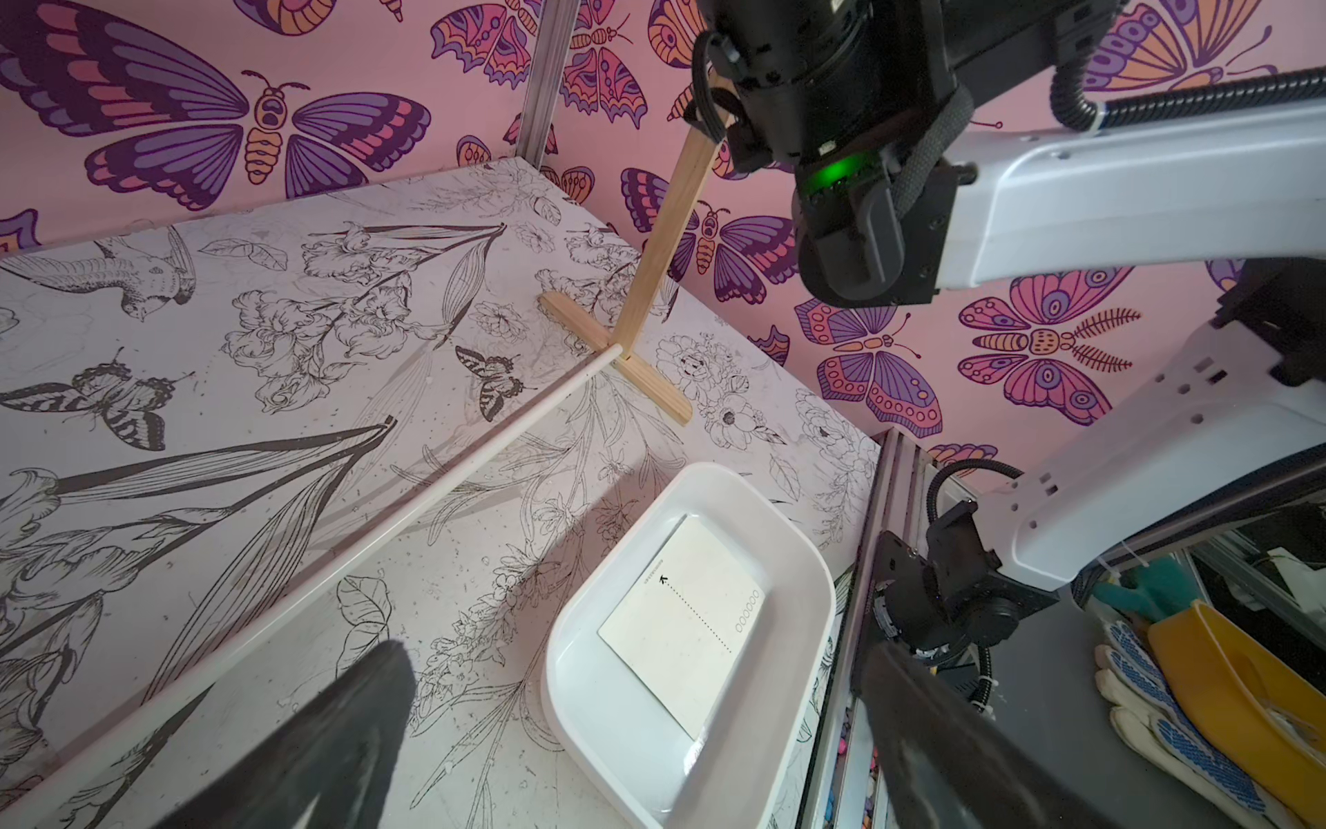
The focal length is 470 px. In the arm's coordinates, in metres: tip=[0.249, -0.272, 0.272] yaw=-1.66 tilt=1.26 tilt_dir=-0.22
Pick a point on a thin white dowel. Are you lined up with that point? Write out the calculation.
Thin white dowel: at (359, 546)
Where the gripper would land if it went straight down: (475, 812)
Error right in the picture ≈ -0.110 m
Error up in the picture ≈ 0.126 m
Picture right, in the arm's axes = (cos(yaw), sin(yaw)) = (cos(-1.66), sin(-1.66)) = (-0.089, -0.996)
Picture up, in the arm's axes = (-sin(yaw), cos(yaw)) = (0.996, -0.089)
Move = error right * picture right + error up * picture up = -0.110 * (-0.089, -0.996) + 0.126 * (0.996, -0.089) = (0.135, 0.098) m
New position = tip + move = (0.249, -0.272) + (0.135, 0.098) = (0.384, -0.174) m
Length of the move = sqrt(0.135^2 + 0.098^2) = 0.167 m
Lined up (within 0.02 m)? 0.167 >= 0.02, so no
